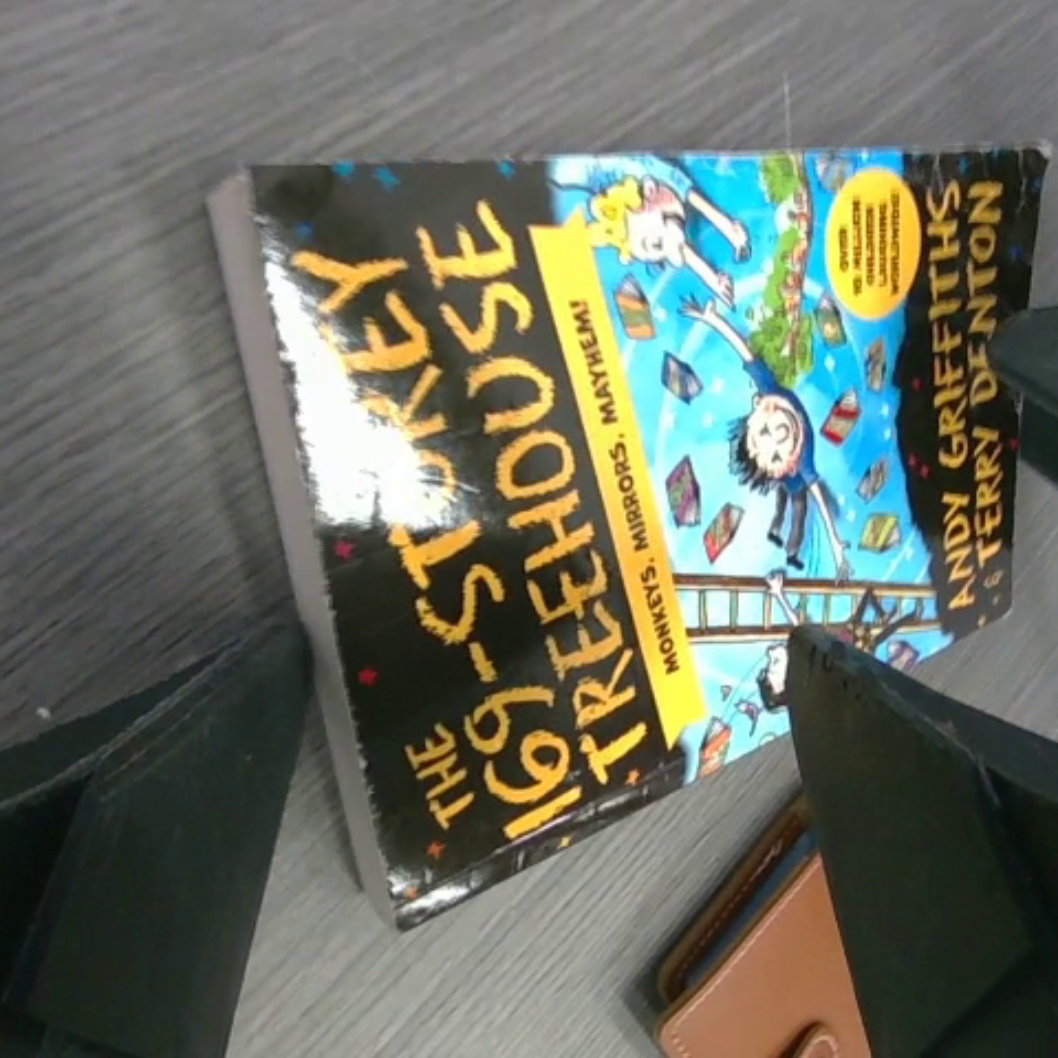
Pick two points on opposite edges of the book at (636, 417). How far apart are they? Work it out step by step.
Actual size ≈ 12.7 cm
Edge pixels: (627, 155), (650, 800)
Size in the image = √((650 − 627)² + (800 − 155)²) = 645 px
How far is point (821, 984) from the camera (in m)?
0.23
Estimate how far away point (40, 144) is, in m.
0.12
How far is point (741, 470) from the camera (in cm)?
18.2
